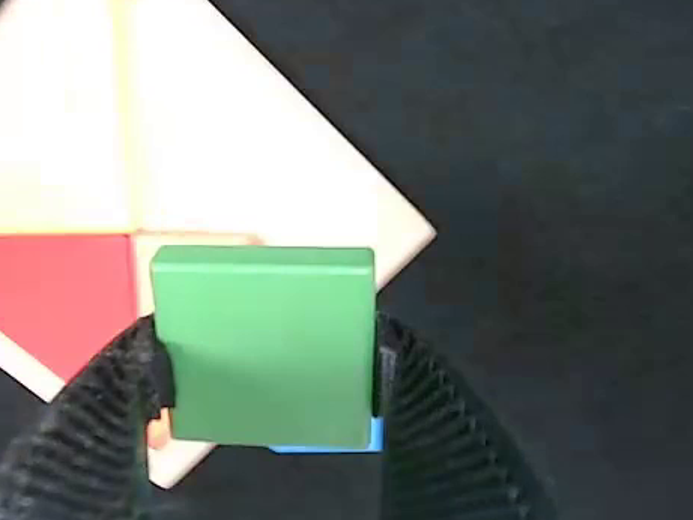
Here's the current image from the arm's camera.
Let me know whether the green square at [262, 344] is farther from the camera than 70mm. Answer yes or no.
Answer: yes
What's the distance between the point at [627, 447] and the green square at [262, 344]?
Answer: 174mm
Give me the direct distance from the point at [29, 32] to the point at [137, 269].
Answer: 71mm or so.
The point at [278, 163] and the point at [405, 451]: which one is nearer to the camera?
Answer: Should be the point at [405, 451].
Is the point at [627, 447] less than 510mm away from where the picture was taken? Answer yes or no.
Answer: yes
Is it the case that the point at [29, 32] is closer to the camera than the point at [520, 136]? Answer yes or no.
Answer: yes
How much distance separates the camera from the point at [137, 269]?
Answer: Around 201mm.
